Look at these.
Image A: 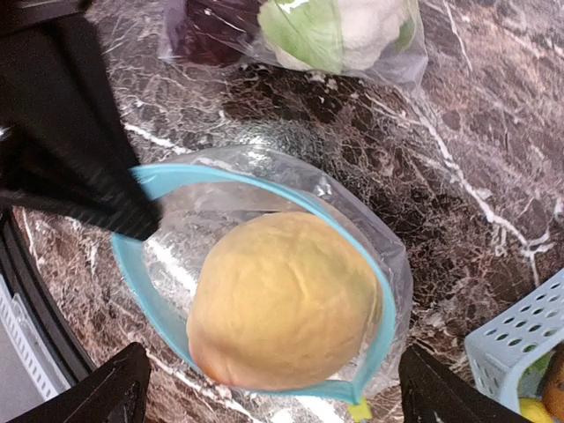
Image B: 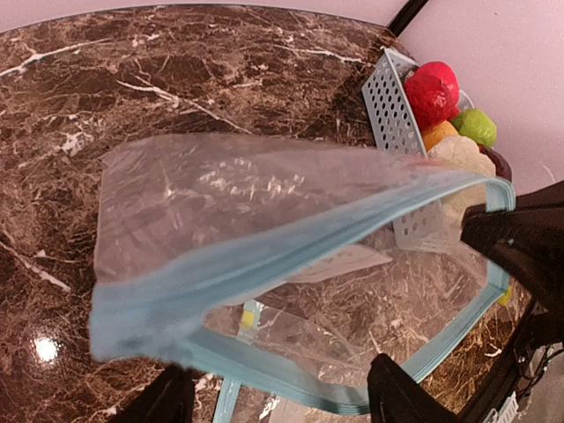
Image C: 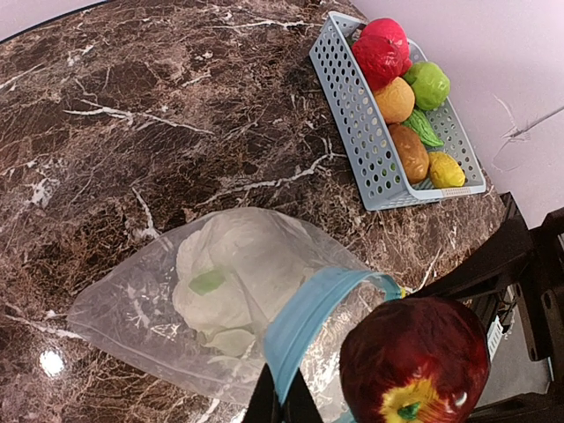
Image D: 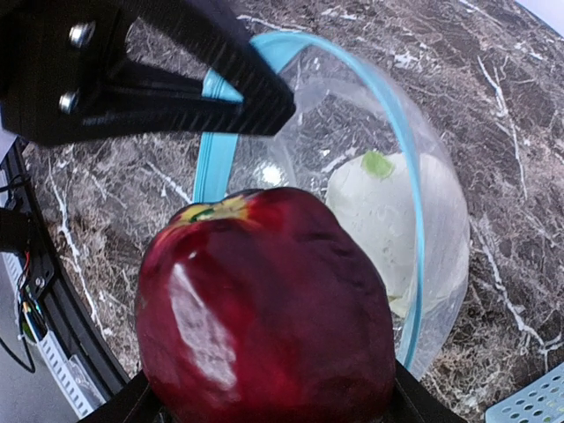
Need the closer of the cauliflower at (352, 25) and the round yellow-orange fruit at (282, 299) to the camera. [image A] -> The round yellow-orange fruit
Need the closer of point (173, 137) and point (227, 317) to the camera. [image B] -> Point (227, 317)
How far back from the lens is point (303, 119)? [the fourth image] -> 0.288 meters
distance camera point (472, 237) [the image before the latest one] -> 0.462 meters
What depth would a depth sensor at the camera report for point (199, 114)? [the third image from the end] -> 0.312 meters
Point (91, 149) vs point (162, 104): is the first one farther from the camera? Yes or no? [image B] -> No
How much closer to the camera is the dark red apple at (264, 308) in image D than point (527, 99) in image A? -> 0.130 meters
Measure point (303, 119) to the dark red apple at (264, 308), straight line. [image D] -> 0.264 meters
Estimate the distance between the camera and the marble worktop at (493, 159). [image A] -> 0.182 meters
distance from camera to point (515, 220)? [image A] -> 0.172 meters
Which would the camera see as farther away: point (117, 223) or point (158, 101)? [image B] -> Point (158, 101)
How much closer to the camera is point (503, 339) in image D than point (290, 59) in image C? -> 0.208 meters
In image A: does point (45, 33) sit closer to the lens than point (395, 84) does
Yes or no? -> Yes
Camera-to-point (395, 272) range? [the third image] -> 0.361 meters
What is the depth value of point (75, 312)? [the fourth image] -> 0.304 meters
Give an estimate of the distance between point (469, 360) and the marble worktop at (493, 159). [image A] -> 0.147 meters
